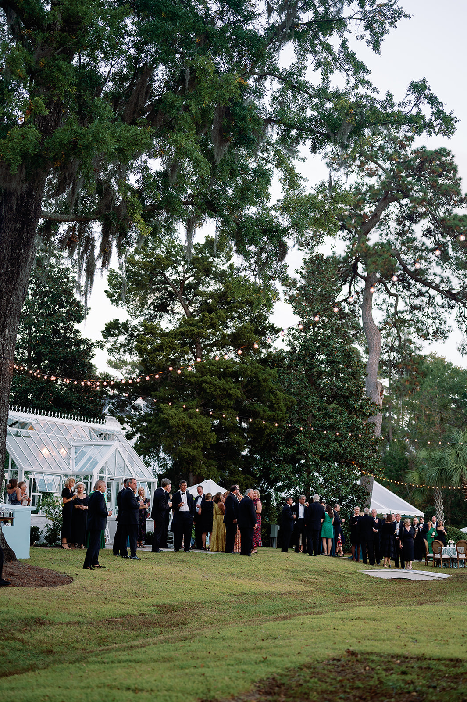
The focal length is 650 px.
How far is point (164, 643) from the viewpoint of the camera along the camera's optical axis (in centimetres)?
626

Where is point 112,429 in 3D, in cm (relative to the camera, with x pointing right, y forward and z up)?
(-478, 2556, -309)

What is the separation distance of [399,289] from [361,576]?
1593 centimetres

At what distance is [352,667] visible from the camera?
192 inches

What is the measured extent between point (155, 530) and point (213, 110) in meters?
8.92

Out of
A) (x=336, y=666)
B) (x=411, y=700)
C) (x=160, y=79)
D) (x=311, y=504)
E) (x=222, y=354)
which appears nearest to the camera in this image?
(x=411, y=700)

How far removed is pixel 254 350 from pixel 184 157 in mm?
16796

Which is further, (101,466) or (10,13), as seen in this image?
(101,466)

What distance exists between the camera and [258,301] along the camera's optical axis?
13641 millimetres

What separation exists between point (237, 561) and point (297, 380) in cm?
1329

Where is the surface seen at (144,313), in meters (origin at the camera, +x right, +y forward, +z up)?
(-4.00, 29.06, 1.70)

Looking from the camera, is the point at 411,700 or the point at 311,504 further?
the point at 311,504

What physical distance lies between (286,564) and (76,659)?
29.9ft

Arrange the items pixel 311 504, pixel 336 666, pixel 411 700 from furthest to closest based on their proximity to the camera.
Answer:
pixel 311 504 > pixel 336 666 > pixel 411 700

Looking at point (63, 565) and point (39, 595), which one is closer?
point (39, 595)

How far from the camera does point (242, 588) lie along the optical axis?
1071 cm

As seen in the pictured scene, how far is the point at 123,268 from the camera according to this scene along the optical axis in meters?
12.3

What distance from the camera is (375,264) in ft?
83.1

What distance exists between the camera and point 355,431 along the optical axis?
2533 cm

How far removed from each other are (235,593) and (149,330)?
17.3 metres

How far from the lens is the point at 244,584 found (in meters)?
11.1

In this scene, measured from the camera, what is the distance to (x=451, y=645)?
557 centimetres

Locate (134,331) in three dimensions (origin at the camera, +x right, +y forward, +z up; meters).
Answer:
(-4.38, 28.75, 0.89)
